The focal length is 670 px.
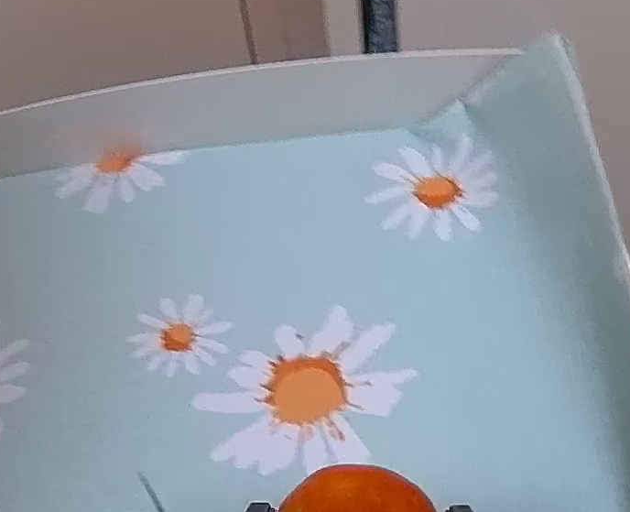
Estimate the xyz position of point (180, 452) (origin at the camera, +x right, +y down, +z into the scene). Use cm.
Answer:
(-4.1, 5.9, 19.8)

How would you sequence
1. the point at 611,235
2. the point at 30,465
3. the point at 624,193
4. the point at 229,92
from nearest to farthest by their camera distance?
the point at 611,235, the point at 30,465, the point at 229,92, the point at 624,193

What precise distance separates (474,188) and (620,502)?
13.6cm

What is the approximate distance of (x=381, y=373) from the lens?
0.209 m

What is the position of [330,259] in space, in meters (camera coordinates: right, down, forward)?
(0.005, 0.001, 0.246)

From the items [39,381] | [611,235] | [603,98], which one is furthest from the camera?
[603,98]

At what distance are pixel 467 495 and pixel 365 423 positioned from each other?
3.8 centimetres

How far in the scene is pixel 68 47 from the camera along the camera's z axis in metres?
1.193

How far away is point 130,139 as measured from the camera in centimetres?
30.1

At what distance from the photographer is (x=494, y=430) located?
7.43 inches

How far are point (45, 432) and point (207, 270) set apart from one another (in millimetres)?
83

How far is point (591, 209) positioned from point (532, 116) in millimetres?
56

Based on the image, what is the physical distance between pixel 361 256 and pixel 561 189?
7.5 cm

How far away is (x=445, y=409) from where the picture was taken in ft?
0.644

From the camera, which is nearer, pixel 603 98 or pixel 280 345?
pixel 280 345

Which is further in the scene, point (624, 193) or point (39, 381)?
point (624, 193)

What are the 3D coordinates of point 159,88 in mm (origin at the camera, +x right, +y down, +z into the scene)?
(-67, -74, 285)

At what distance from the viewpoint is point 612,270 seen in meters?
0.179

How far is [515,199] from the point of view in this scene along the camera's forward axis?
24.3 centimetres

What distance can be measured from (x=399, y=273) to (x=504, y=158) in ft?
0.204

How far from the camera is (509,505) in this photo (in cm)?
17.1

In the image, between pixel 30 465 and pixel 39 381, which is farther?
pixel 39 381

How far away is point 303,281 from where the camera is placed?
241 millimetres
